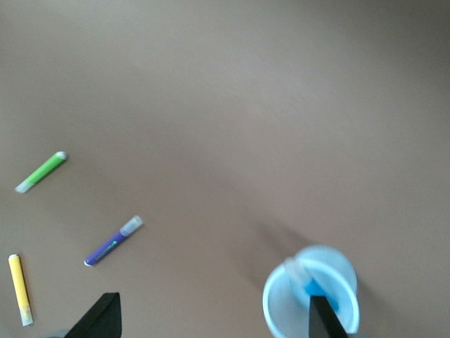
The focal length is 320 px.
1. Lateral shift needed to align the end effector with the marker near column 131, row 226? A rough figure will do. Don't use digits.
Fifteen centimetres left.
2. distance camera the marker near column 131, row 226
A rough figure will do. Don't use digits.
Forty-nine centimetres.
